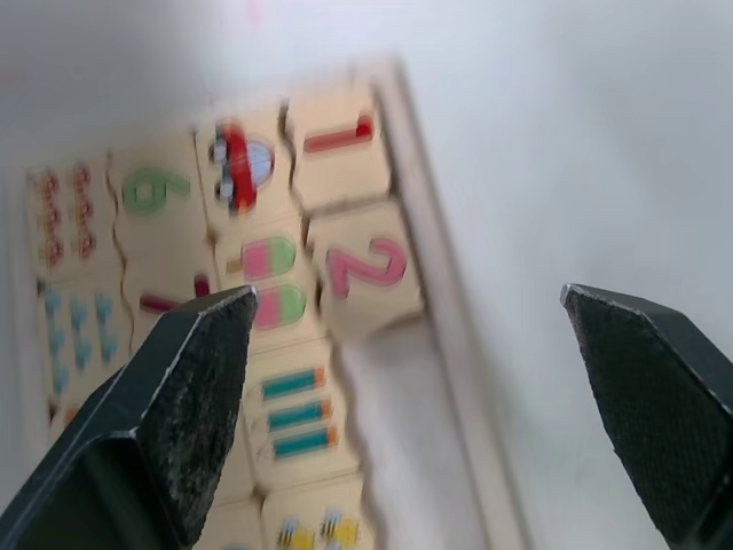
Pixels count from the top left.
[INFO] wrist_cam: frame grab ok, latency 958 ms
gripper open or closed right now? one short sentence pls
The gripper is open.

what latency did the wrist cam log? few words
958 ms

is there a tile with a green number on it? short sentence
Yes, one tile has a green number on it.

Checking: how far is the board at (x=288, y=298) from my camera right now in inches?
5.0 inches

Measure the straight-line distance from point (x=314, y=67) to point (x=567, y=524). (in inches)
6.0 inches

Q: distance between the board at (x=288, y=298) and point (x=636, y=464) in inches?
3.5 inches

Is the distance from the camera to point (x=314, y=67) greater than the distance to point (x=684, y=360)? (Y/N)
Y

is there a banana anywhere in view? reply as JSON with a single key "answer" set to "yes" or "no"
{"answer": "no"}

